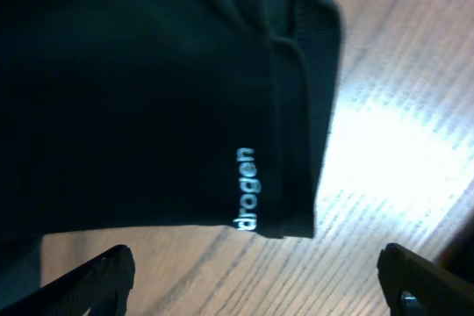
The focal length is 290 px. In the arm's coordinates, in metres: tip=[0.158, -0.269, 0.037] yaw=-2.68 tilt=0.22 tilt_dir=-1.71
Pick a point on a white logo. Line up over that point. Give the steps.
White logo: at (250, 185)
Where the gripper would land: (246, 216)
Error right in the picture ≈ 0.002 m
Error up in the picture ≈ 0.013 m
Picture right, in the arm's axes = (cos(yaw), sin(yaw)) = (cos(-2.68), sin(-2.68)) = (-0.895, -0.445)
Picture up, in the arm's axes = (-sin(yaw), cos(yaw)) = (0.445, -0.895)
Move = error right × picture right + error up × picture up = 0.002 × (-0.895, -0.445) + 0.013 × (0.445, -0.895) = (0.004, -0.013) m
Goal = tip + move = (0.158, -0.269) + (0.004, -0.013) = (0.162, -0.282) m
Length of the move = √(0.004² + (-0.013)²) = 0.014 m
Lined up already (within 0.02 m)? 0.014 < 0.02, so yes
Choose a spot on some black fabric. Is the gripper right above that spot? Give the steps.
Black fabric: at (154, 100)
Where the gripper would land: (246, 216)
Error right in the picture ≈ -0.037 m
Error up in the picture ≈ 0.049 m
Picture right, in the arm's axes = (cos(yaw), sin(yaw)) = (cos(-2.68), sin(-2.68)) = (-0.895, -0.445)
Picture up, in the arm's axes = (-sin(yaw), cos(yaw)) = (0.445, -0.895)
Move = error right × picture right + error up × picture up = -0.037 × (-0.895, -0.445) + 0.049 × (0.445, -0.895) = (0.055, -0.027) m
Goal = tip + move = (0.158, -0.269) + (0.055, -0.027) = (0.213, -0.296) m
Length of the move = √(0.055² + (-0.027)²) = 0.061 m
Lined up (within 0.02 m)? 0.061 ≥ 0.02, so no
